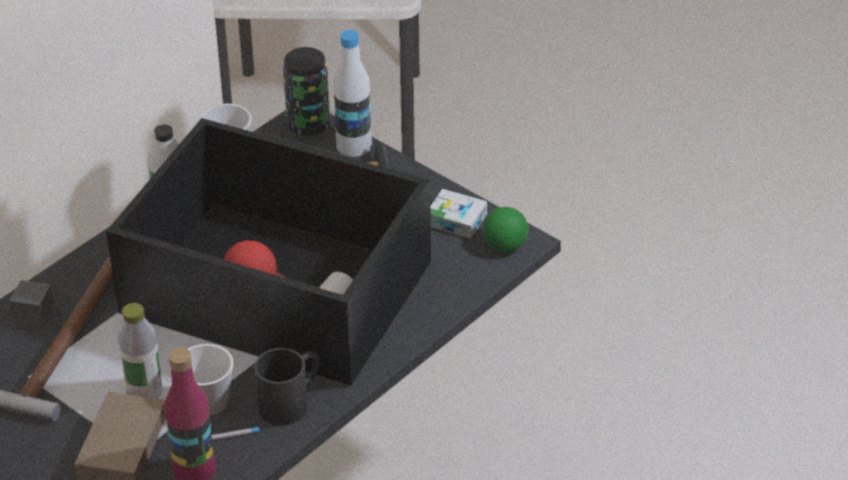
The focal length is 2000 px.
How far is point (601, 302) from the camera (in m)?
4.020
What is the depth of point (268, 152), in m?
3.174
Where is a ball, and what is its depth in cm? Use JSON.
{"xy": [505, 229], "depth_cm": 316.6}
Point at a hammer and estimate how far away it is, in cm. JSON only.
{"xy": [56, 353], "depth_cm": 301.8}
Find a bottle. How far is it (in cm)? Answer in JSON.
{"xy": [352, 99], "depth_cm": 332.3}
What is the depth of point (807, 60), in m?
4.624
